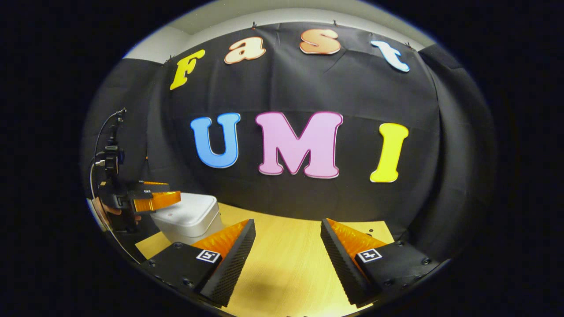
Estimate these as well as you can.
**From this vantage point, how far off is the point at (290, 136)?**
551 millimeters

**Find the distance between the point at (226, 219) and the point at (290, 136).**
624 millimeters

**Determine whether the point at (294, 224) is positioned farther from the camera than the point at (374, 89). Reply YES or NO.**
YES

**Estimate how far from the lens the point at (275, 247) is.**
510 millimeters

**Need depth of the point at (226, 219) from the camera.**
702 millimeters

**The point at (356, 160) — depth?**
520 millimeters

